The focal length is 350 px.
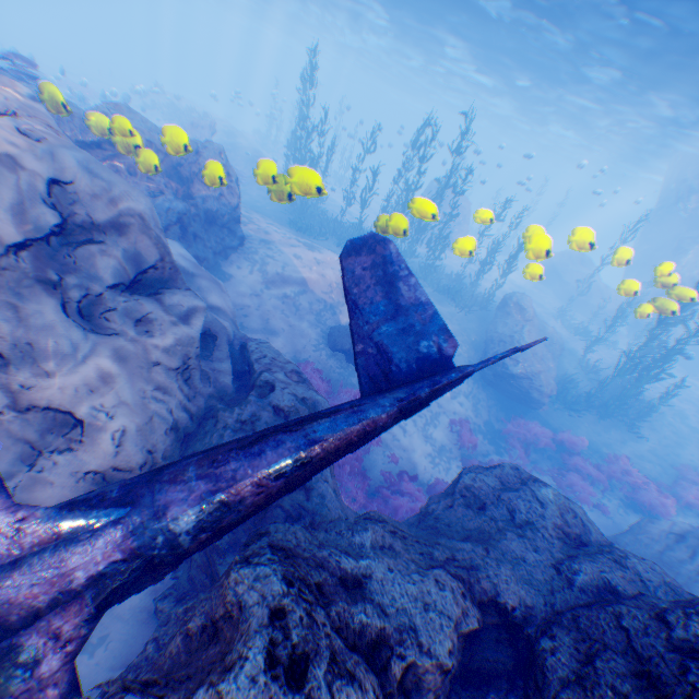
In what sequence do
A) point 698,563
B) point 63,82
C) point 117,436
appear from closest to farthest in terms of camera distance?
1. point 117,436
2. point 698,563
3. point 63,82

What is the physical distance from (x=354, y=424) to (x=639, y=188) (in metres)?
65.3

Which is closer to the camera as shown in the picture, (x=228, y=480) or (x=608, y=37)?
(x=228, y=480)

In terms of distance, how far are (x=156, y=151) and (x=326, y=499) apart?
11628 millimetres

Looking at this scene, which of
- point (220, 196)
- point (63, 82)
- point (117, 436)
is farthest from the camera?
point (63, 82)

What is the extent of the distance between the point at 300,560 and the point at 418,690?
140 cm

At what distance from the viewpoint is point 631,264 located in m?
31.5

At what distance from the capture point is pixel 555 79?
75.2ft

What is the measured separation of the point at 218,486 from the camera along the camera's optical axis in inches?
134

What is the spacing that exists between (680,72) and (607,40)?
11.7ft

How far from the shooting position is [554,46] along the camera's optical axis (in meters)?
18.5

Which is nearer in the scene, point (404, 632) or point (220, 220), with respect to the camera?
point (404, 632)

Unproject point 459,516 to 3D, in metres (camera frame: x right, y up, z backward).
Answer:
(1.72, -2.62, -5.49)

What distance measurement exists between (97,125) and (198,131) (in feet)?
55.9

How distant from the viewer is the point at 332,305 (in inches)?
533

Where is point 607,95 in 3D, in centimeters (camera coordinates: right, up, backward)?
(1613, 1586, -2183)

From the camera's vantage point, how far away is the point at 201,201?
10914mm

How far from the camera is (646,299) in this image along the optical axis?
25.4 meters

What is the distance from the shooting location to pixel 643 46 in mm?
14969

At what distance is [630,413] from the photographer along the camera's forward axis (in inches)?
666

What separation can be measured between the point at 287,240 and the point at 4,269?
11.0m

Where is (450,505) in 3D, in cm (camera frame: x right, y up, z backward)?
(167, -258, -579)
